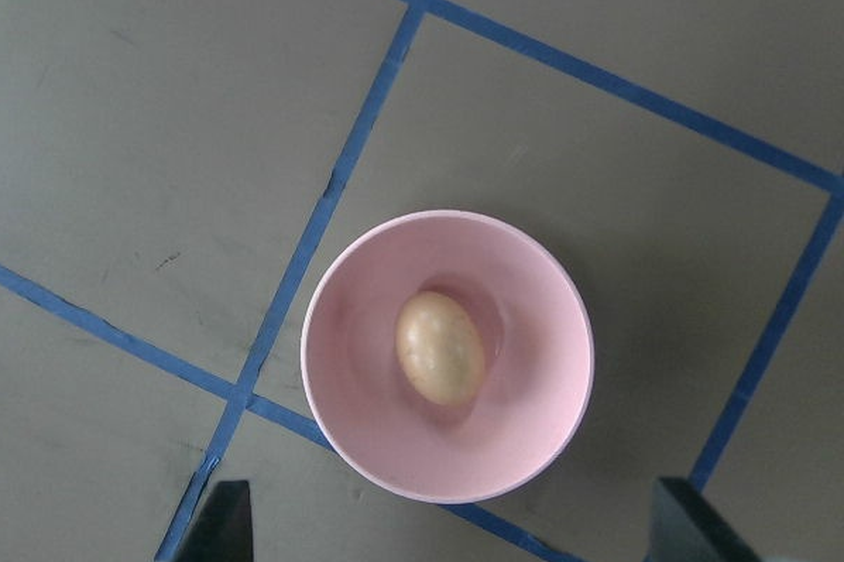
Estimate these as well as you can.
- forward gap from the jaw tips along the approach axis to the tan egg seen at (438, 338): 0.173 m
